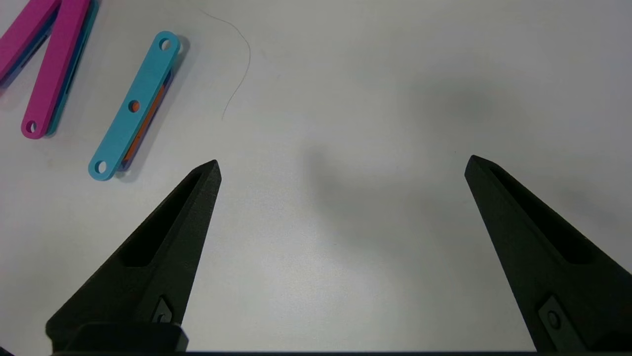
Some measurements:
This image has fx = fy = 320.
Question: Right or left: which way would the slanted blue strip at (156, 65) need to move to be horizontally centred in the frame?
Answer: right

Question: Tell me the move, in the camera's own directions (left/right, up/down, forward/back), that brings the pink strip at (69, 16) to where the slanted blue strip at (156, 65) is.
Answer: right: 7.4 cm, down: 4.2 cm and back: 1.4 cm

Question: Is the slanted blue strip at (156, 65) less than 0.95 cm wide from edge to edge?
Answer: no

